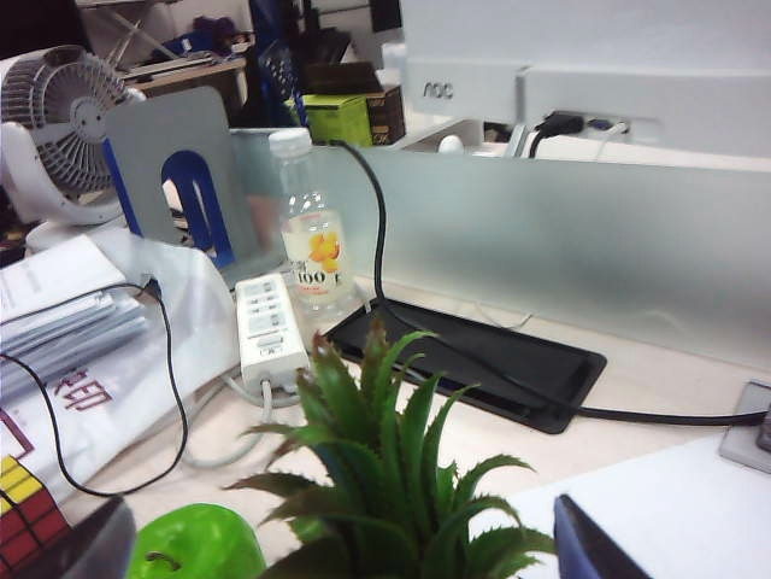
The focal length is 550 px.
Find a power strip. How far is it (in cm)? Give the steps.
Location: (271, 346)
Opposite edges: (238, 337), (299, 331)
Apparent size = √((299 − 238)² + (337 − 331)²) = 61 px
Real size ≈ 5.8 cm
Depth = focal length × real size / apparent size = 550 × 5.8 / 61 = 52.3 cm
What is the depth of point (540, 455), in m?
0.400
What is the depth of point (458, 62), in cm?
72.1
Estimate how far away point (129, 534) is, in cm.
8.6
